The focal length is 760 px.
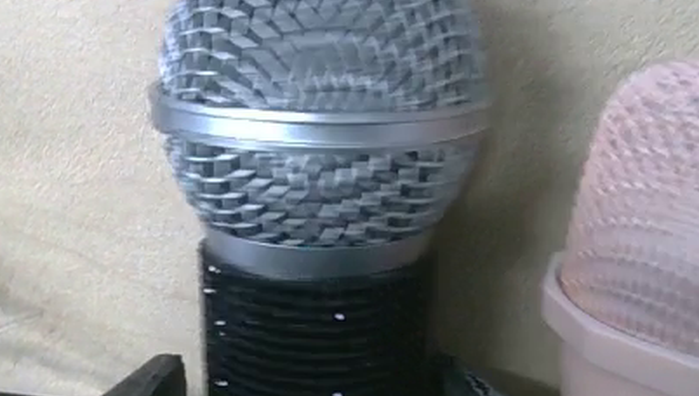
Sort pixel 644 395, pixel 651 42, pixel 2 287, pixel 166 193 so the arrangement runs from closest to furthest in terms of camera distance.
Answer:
1. pixel 644 395
2. pixel 651 42
3. pixel 166 193
4. pixel 2 287

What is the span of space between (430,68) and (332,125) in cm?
1.5

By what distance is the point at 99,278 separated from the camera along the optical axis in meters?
0.181

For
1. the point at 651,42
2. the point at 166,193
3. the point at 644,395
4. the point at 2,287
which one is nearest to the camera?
the point at 644,395

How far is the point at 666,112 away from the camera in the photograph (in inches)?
3.61

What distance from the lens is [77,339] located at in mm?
188

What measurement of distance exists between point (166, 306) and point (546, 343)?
8.7 centimetres

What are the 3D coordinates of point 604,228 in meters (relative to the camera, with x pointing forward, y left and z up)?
(0.096, -0.031, -0.004)

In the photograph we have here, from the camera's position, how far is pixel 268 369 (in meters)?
0.110

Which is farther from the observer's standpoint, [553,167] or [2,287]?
[2,287]

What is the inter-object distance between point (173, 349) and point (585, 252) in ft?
0.360

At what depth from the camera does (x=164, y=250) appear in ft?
0.560

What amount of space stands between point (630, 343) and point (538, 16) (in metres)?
0.061

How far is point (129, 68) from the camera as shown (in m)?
0.164

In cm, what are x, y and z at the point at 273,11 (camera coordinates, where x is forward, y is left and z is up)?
(9.8, 1.0, 2.3)

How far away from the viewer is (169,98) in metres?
0.106

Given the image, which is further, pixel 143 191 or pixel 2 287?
pixel 2 287

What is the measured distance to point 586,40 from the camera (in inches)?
4.98

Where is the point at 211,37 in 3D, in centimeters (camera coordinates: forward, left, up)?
(10.1, 1.8, 2.1)

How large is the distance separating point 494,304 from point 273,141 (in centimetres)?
6.3

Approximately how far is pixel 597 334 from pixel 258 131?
0.050 meters

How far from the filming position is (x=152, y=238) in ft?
0.561

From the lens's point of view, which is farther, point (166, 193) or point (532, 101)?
point (166, 193)
